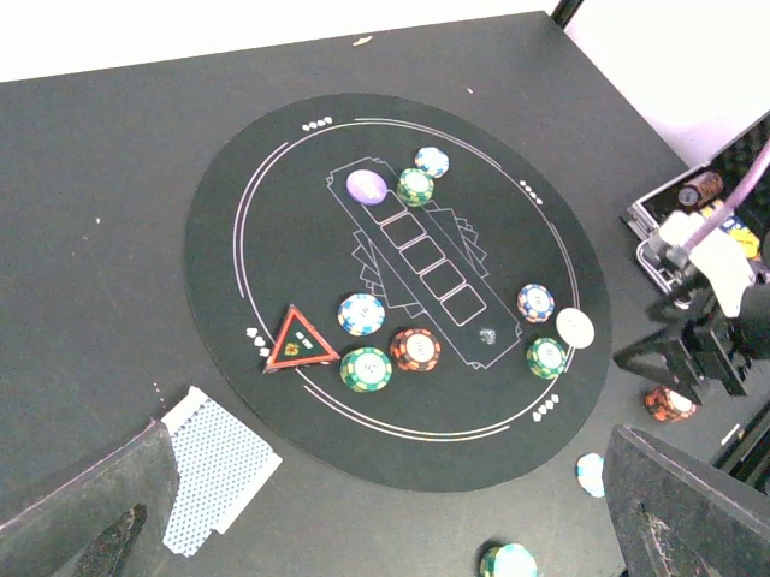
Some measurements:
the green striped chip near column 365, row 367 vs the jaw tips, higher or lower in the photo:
higher
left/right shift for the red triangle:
left by 8 centimetres
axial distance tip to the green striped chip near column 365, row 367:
28 centimetres
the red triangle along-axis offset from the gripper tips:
29 centimetres
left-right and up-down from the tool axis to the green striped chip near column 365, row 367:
left by 2 centimetres, down by 17 centimetres
